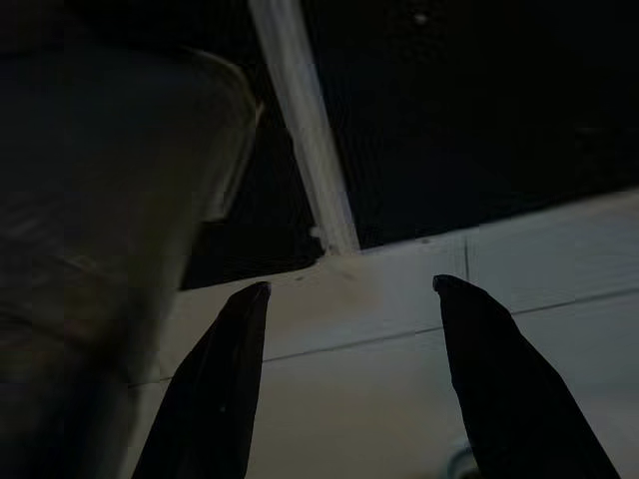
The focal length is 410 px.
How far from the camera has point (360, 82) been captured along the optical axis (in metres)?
0.53

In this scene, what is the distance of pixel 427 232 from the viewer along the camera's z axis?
63.2 cm

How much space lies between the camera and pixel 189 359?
0.08 meters

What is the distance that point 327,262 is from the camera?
65.6cm

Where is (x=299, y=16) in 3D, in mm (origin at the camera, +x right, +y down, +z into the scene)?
(-25, -269, 497)

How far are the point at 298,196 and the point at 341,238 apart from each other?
0.10 m

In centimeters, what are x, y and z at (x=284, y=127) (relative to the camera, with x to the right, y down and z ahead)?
(-4.8, -14.6, 55.1)

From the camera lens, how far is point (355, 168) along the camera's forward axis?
580mm

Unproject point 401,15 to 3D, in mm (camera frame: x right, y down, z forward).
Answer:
(103, -274, 503)

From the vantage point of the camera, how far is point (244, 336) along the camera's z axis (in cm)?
8.4

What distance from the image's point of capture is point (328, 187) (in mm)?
596

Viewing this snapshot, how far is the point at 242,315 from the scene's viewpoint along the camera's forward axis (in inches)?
3.50

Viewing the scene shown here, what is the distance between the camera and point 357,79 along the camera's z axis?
530 millimetres
